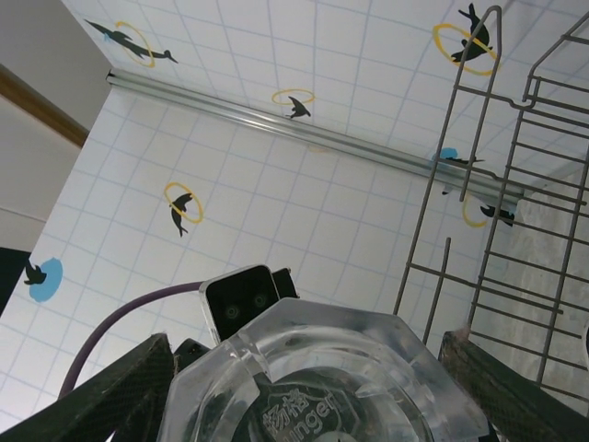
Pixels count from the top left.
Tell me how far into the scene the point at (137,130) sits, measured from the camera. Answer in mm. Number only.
831

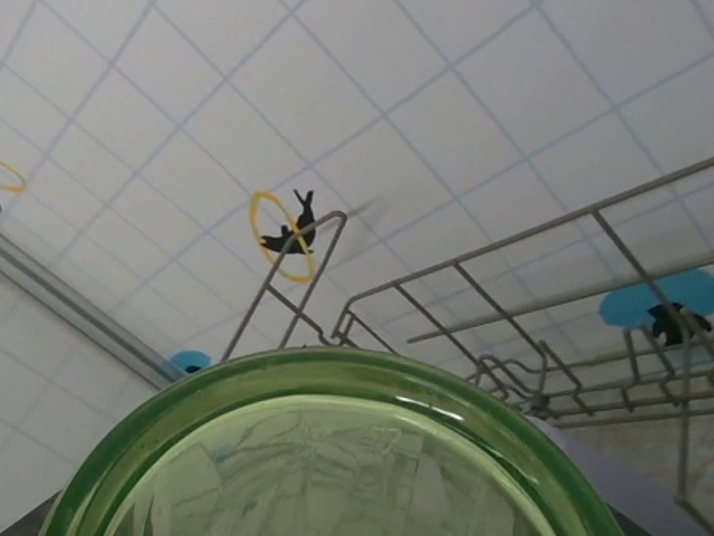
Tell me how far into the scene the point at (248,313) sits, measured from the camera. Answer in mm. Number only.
597

